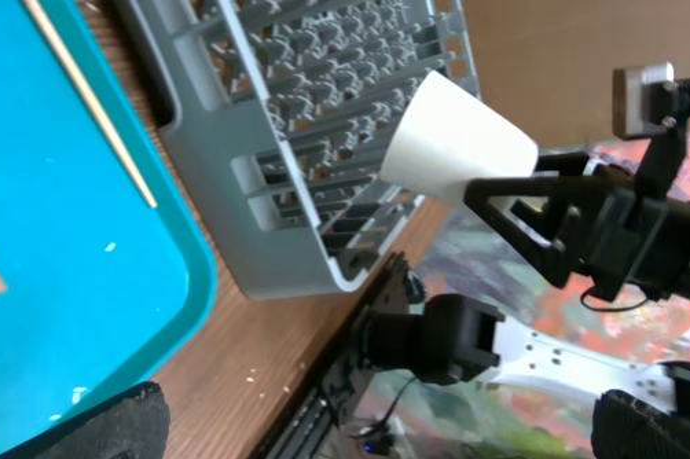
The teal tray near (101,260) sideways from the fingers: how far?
Left 183 millimetres.
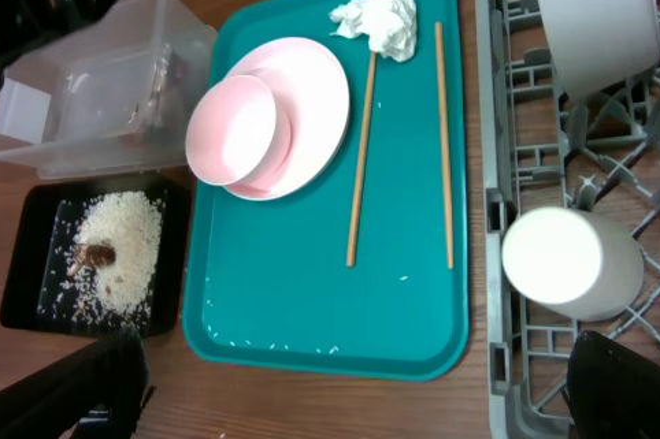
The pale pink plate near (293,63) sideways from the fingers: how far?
Left 71 millimetres.
